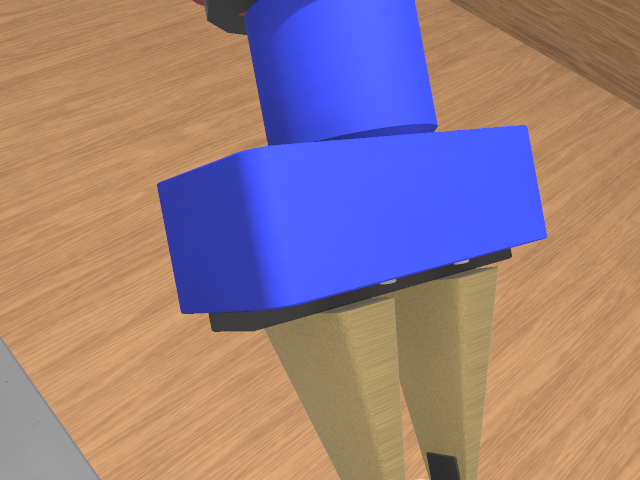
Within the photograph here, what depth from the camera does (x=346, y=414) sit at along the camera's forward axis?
211mm

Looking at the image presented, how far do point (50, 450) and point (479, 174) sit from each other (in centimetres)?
43.5

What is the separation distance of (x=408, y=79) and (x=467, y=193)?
4.0cm

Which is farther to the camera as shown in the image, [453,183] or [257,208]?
[453,183]

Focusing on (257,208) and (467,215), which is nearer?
(257,208)

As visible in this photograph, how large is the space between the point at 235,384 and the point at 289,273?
3.812ft

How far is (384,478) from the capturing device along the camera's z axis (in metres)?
0.21

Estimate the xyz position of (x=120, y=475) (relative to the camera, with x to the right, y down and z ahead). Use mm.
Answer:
(-328, 387, 1152)

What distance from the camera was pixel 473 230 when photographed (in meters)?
0.22

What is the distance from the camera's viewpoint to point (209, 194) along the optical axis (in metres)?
0.19

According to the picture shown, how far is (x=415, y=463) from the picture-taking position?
1.28 metres

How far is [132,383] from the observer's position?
4.121ft

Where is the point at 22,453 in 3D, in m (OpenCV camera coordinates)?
(-0.222, 0.159, 0.523)

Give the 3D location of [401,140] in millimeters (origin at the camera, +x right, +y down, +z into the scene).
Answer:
(24, -29, 205)

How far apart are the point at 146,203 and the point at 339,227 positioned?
54.67 inches

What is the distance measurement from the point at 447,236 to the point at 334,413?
0.211 ft

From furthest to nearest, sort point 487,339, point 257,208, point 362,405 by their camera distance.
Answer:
point 487,339 → point 362,405 → point 257,208

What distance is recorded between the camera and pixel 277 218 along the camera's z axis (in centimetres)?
17.5

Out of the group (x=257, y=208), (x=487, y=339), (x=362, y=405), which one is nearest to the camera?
(x=257, y=208)

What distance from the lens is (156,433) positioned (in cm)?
120.9

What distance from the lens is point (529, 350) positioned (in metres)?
1.50

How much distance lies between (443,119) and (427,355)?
175.3 cm
